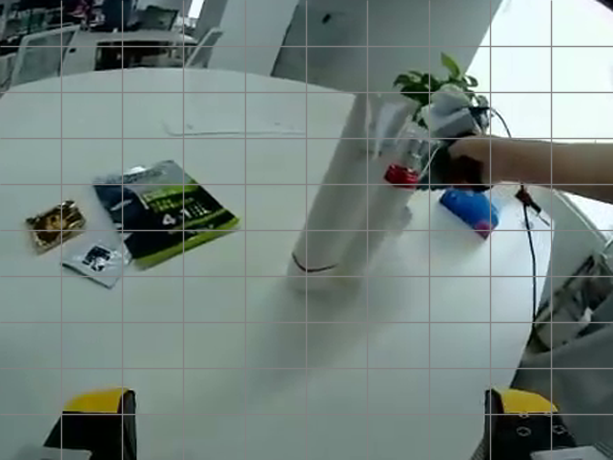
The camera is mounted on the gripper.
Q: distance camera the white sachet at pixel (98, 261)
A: 8.3 in
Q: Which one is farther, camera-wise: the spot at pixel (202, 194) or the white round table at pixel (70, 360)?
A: The spot at pixel (202, 194)
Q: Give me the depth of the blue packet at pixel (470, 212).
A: 21.5 in
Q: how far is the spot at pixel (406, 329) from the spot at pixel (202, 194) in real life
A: 10.5 in
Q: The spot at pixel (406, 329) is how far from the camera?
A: 10.7 in
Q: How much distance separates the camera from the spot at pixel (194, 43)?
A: 74.4 in
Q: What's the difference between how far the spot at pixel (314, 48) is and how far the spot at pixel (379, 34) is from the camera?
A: 24.4 in
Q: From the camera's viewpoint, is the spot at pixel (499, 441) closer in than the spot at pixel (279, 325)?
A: Yes
